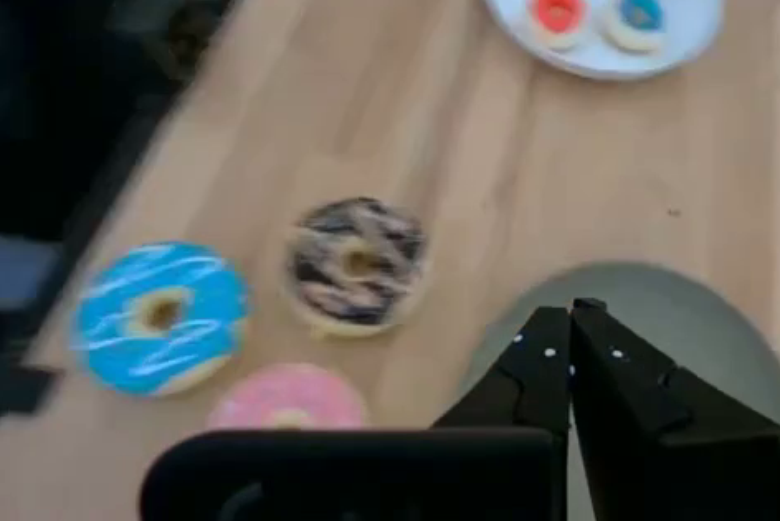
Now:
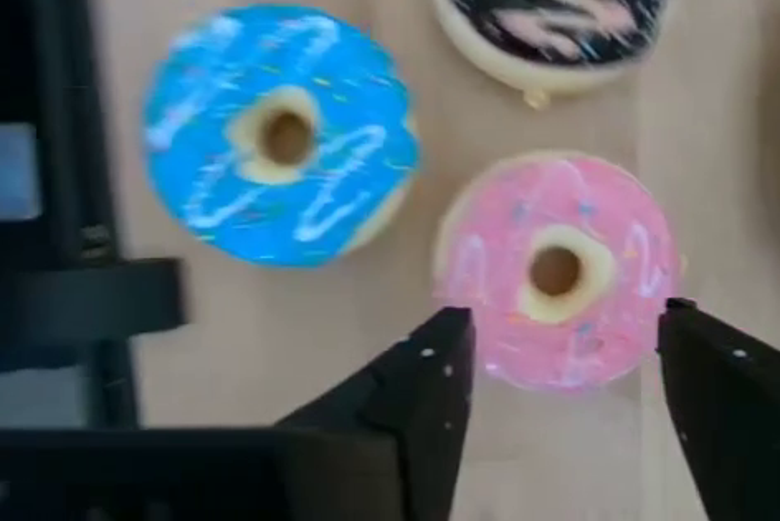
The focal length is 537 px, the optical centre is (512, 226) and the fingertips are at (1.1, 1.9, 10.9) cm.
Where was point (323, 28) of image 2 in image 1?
[213, 263]
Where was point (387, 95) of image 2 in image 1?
[231, 306]
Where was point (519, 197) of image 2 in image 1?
[272, 385]
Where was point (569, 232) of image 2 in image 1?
[294, 415]
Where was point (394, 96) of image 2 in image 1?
[235, 307]
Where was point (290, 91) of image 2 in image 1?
[177, 289]
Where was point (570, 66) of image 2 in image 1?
[339, 319]
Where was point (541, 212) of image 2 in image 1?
[283, 397]
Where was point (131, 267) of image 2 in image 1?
[27, 366]
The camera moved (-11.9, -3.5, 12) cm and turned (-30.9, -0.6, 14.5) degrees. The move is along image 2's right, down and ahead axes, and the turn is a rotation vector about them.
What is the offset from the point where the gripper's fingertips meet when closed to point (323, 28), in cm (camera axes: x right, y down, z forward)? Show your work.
Same point in image 1: (213, 263)
Lens distortion: small
Corrected for the turn = (213, 263) rotated by (30.9, 0.6, -14.5) degrees = (180, 42)
Parallax in x = 180 - 323 = -143 px
Pixels from centre = 180 - 512 = -332 px
Depth = (focal length * move right - pixels from centre * move ahead) / parallax = (537 * (-11.9) - (-332) * 12) / (-143) = (-6390.3 - (-3984)) / (-143) = -2406.3 / (-143) = 16.8 cm
Right of the camera = (x - centre x) * depth / focal length = (323 - 512) * 16.8 / 537 = -5.9 cm
Down from the camera = (y - centre y) * depth / focal length = (28 - 226) * 16.8 / 537 = -6.2 cm
Offset = (right, down, depth) - fingertips = (-5.9, -6.2, 16.8) - (1.1, 1.9, 10.9) = (-7.0, -8.1, 5.9) cm
Would the fingertips close on that exact spot? no
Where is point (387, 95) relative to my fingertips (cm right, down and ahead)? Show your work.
Same point in image 1: (231, 306)
Lens distortion: small
Corrected for the turn = (231, 306) rotated by (30.9, 0.6, -14.5) degrees = (221, 81)
Parallax in x = 221 - 387 = -166 px
Pixels from centre = 221 - 512 = -291 px
Depth = (focal length * move right - pixels from centre * move ahead) / parallax = (537 * (-11.9) - (-291) * 12) / (-166) = (-6390.3 - (-3492)) / (-166) = -2898.3 / (-166) = 17.5 cm
Right of the camera = (x - centre x) * depth / focal length = (387 - 512) * 17.5 / 537 = -4.1 cm
Down from the camera = (y - centre y) * depth / focal length = (95 - 226) * 17.5 / 537 = -4.3 cm
Offset = (right, down, depth) - fingertips = (-4.1, -4.3, 17.5) - (1.1, 1.9, 10.9) = (-5.2, -6.2, 6.6) cm
Would the fingertips close on that exact spot? no
